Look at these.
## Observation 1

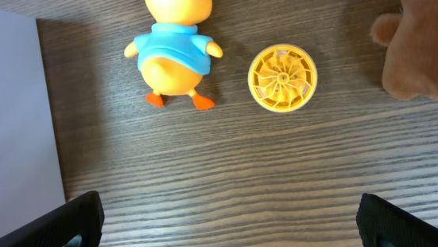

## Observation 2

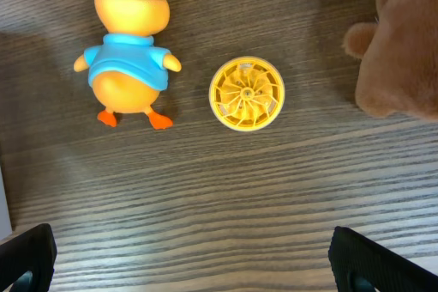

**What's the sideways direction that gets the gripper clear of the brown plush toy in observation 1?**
left

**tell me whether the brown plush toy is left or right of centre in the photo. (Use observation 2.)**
right

